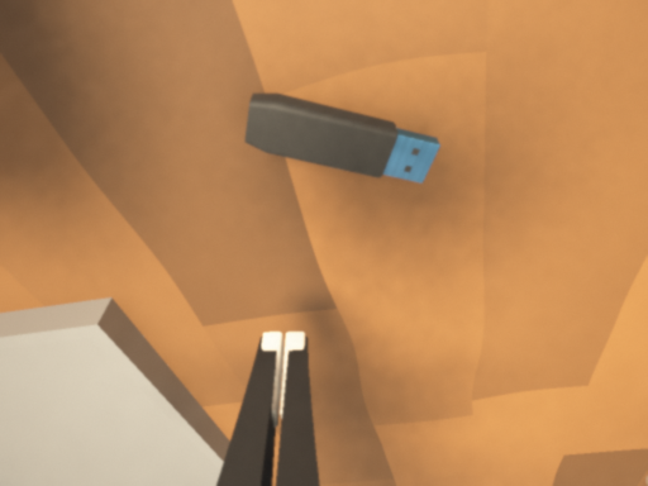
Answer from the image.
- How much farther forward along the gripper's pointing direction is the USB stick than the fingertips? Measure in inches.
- 1.0 inches
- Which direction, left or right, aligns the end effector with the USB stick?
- right
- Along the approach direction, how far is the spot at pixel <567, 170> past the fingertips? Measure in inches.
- 1.3 inches
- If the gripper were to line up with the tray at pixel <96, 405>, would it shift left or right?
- left
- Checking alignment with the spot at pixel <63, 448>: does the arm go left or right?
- left
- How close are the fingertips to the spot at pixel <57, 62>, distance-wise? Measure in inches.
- 3.5 inches
